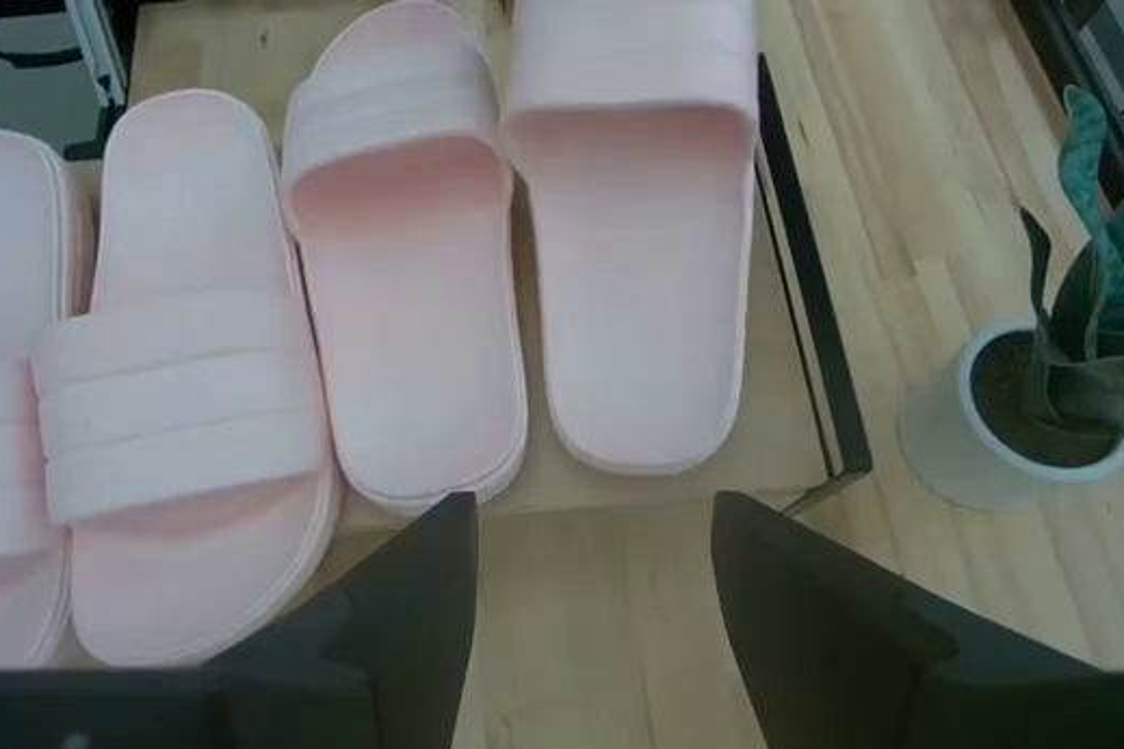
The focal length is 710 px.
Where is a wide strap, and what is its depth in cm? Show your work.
Position in the image: (180, 392)
Edges: (156, 301), (194, 497)
Span in the image = √((194 - 156)² + (497 - 301)²) = 200 px
True span ≈ 7.2 cm
Depth = focal length × true span / span in the image = 710 × 7.2 / 200 = 25.6 cm
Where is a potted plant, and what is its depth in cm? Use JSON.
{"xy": [1042, 423], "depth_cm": 36.3}
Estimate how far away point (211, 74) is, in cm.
57.1
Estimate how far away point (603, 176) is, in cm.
29.8
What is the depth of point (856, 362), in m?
0.467
